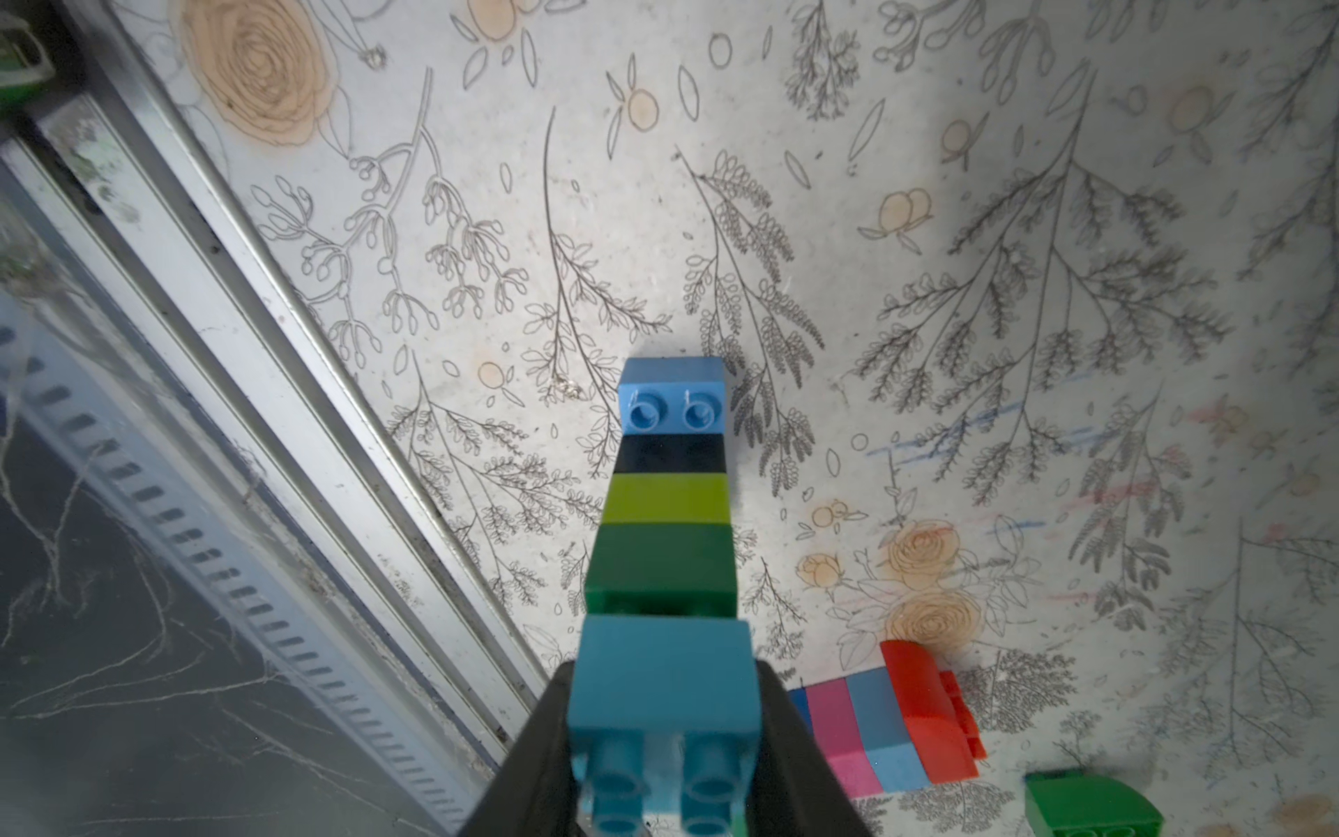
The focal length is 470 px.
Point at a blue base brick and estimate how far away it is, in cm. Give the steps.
Position in the image: (634, 725)
Edge pixels: (567, 720), (760, 727)
Apparent size = sqrt((760 - 567)^2 + (727 - 720)^2) = 193 px
True size ≈ 2.9 cm
Distance = focal length * true size / apparent size = 470 * 2.9 / 193 = 7.1 cm
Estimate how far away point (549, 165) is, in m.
0.13
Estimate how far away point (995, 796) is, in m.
0.26
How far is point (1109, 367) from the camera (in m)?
0.15
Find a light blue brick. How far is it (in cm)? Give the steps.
Position in the image: (671, 390)
Edge pixels: (618, 396), (725, 395)
Apparent size = sqrt((725 - 618)^2 + (396 - 395)^2) = 107 px
True size ≈ 3.0 cm
Distance = focal length * true size / apparent size = 470 * 3.0 / 107 = 13.2 cm
